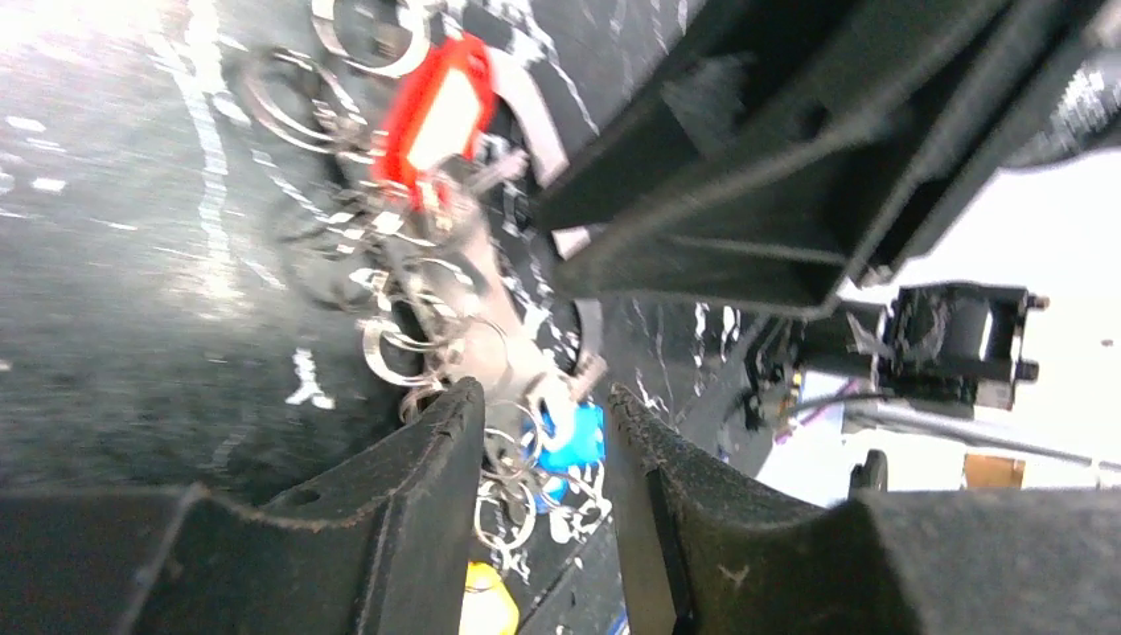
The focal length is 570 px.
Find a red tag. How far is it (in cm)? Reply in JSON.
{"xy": [442, 111], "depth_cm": 14.1}
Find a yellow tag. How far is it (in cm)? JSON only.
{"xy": [480, 601], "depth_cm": 18.6}
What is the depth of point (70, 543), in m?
0.031
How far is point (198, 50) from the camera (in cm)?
10.4
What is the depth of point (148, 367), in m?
0.105
